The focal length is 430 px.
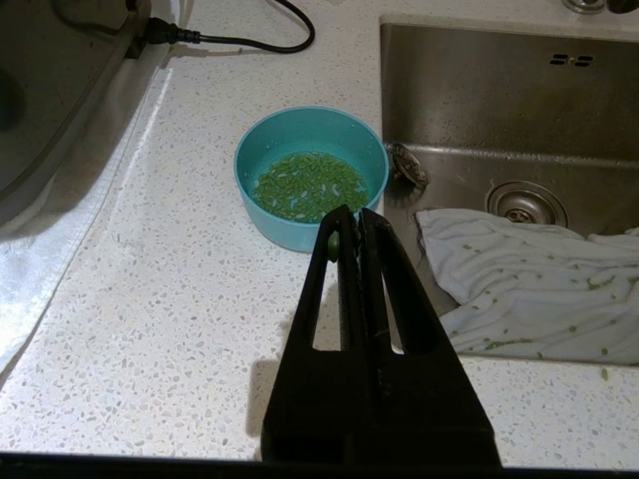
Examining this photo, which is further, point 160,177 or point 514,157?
point 514,157

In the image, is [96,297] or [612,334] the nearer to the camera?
[96,297]

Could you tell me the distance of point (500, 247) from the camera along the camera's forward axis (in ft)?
1.758

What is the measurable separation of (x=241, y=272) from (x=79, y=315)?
0.367 feet

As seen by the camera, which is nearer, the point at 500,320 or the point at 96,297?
the point at 96,297

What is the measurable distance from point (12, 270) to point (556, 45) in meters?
0.583

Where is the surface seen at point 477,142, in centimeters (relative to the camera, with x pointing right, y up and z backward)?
(22.6, 14.0, -61.2)

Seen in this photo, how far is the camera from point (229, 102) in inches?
15.26

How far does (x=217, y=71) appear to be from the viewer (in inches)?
15.97

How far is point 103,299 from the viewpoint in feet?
0.960

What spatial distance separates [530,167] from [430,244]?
8.58 inches

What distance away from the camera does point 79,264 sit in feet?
1.001

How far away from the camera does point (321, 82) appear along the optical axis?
0.405 metres

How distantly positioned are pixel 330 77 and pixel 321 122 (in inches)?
4.54

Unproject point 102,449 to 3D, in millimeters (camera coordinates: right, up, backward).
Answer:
(-125, -121, -243)

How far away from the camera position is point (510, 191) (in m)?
0.604

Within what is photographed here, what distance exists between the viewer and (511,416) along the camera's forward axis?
26.4 centimetres

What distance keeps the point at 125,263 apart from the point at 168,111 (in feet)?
0.492

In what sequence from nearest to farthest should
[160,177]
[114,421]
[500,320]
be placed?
[114,421] → [160,177] → [500,320]

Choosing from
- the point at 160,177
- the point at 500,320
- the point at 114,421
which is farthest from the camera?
the point at 500,320

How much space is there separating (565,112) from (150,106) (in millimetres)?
517

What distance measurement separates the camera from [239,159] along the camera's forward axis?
291 mm

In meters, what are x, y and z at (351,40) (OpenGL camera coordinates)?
(0.032, 0.204, -0.436)
